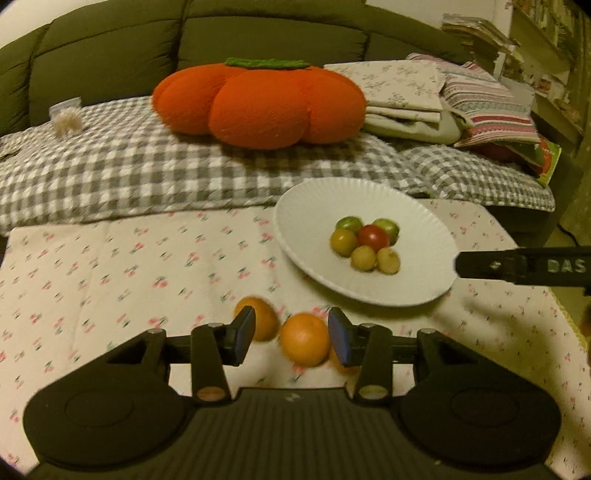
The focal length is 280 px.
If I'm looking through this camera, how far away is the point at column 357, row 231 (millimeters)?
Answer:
The camera is 306 millimeters from the point at column 357, row 231.
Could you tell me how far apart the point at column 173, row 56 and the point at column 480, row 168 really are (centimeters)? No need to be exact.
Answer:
I'd say 89 centimeters.
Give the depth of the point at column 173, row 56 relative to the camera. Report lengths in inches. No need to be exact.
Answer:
Around 25 inches.
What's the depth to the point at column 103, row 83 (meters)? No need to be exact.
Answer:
Roughly 0.57 meters from the viewpoint.
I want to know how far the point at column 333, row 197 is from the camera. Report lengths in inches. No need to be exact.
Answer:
The camera is 14 inches from the point at column 333, row 197.
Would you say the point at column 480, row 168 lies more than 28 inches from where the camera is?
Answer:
No
